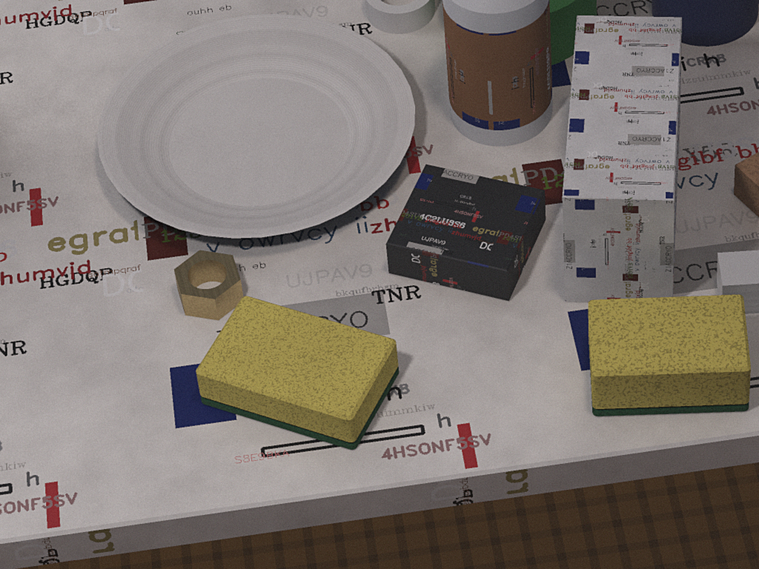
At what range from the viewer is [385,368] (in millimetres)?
1629

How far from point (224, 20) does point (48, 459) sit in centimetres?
37.6

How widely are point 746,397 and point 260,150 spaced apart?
38.4cm

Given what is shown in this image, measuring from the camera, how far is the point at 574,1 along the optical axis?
1.804m

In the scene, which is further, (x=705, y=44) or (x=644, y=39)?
(x=705, y=44)

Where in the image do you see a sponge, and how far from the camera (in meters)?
[298, 372], 1.623 meters

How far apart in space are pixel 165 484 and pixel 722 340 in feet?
1.128

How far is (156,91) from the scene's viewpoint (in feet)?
5.983

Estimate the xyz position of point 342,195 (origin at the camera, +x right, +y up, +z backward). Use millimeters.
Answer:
(-24, 58, -1743)

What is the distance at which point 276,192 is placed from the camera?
1764mm

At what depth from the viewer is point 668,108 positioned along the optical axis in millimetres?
1661

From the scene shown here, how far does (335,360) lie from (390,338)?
0.037 m

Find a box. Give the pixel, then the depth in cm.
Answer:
(622, 158), 163.5 cm

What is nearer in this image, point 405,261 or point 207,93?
point 405,261

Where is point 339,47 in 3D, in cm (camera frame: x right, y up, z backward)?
(-2.7, 16.2, -183.5)

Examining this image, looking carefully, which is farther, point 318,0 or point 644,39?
point 318,0

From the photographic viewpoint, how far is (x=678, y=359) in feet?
5.239

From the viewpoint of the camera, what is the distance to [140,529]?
159.9cm

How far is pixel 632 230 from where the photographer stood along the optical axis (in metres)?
1.633
